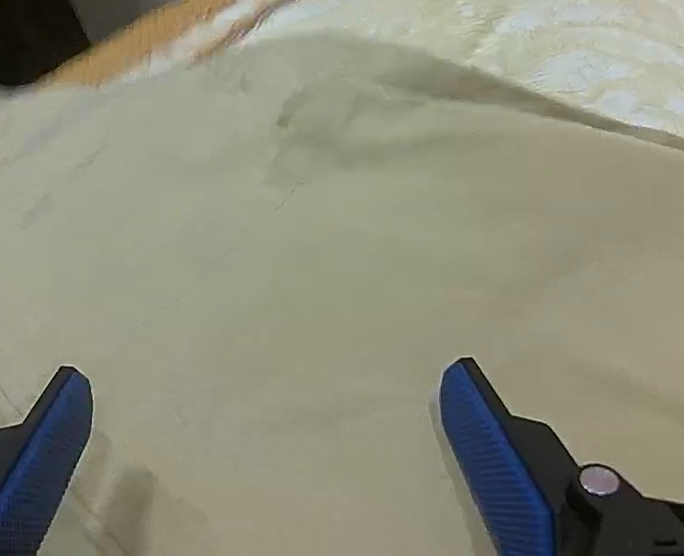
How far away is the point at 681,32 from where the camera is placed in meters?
0.234

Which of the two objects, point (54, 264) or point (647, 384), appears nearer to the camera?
point (647, 384)

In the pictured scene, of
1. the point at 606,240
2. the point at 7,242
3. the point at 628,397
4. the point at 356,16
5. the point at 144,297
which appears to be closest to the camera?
the point at 628,397

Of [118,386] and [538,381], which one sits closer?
[538,381]

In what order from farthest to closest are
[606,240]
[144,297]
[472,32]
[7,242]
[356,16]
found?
[356,16], [472,32], [7,242], [144,297], [606,240]

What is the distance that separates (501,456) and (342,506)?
0.038 meters

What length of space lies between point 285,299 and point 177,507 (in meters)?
0.067

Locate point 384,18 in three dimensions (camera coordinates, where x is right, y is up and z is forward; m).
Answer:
(0.031, 0.166, 0.332)

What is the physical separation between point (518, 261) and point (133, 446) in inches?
4.39

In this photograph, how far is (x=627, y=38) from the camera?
0.241 m

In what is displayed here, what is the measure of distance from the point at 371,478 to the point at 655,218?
0.342 feet

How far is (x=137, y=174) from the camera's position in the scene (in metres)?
0.225

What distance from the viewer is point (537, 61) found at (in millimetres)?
244

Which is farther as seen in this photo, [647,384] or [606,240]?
[606,240]

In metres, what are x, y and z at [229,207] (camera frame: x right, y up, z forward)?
(-0.040, 0.025, 0.196)

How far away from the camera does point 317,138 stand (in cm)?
20.9

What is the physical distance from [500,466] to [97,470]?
9.6 centimetres

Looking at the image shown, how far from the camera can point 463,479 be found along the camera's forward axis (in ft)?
0.357

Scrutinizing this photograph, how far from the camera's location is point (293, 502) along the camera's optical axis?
11.2 centimetres

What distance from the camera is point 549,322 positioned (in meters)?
0.132

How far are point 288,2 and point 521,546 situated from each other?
44.4 centimetres

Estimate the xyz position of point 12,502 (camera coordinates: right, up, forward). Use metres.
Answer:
(-0.048, -0.035, 0.068)

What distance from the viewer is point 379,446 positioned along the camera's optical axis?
0.119 metres
